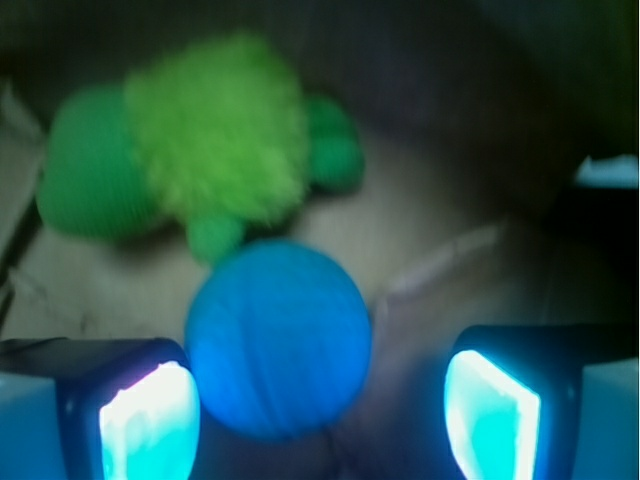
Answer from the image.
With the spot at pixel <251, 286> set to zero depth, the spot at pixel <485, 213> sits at 3.2 cm.
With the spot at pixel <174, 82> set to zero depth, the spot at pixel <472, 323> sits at 2.4 cm.
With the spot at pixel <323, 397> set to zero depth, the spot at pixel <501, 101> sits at 2.2 cm.
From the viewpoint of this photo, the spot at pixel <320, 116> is 7.8 cm away.
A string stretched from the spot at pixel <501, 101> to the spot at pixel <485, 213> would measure 3.0 cm.
